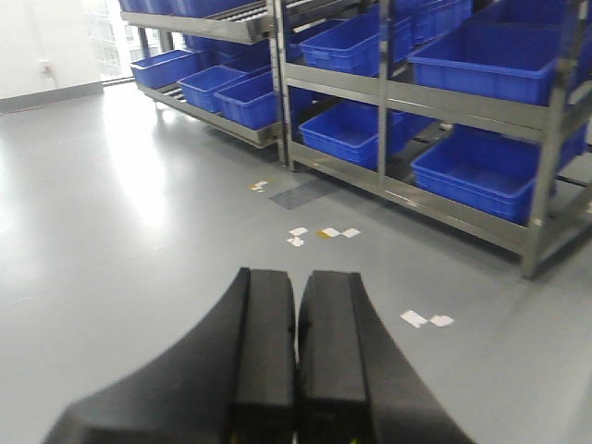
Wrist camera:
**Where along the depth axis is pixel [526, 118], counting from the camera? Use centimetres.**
It's about 134 centimeters away.

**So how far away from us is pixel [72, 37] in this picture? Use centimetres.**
The camera is 408 centimeters from pixel [72, 37].

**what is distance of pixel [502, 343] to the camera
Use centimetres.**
It's roughly 127 centimeters from the lens.

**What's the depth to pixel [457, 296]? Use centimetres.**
Roughly 146 centimeters.

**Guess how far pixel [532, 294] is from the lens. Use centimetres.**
Its depth is about 144 centimeters.

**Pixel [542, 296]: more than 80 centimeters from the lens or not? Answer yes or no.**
Yes

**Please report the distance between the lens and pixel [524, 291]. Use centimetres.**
About 145 centimeters from the camera.

